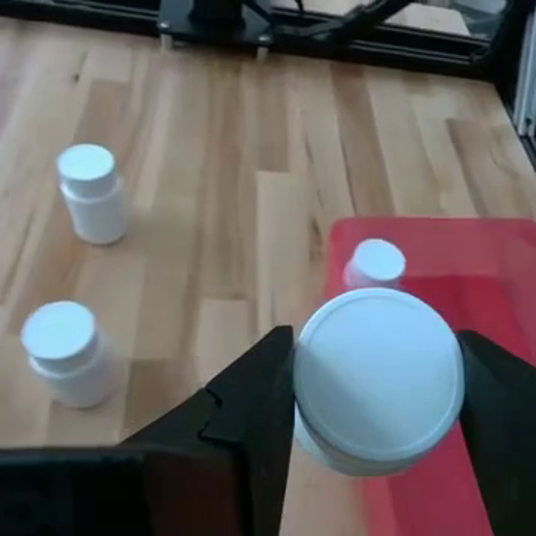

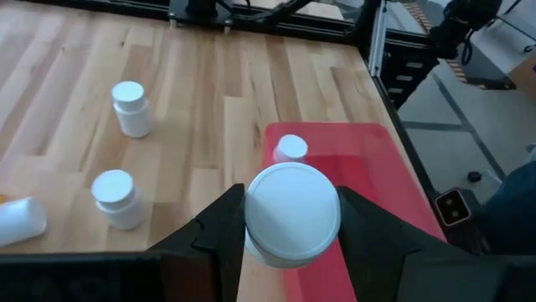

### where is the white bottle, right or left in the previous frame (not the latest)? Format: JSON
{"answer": "left"}

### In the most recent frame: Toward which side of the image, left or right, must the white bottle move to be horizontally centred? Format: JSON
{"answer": "right"}

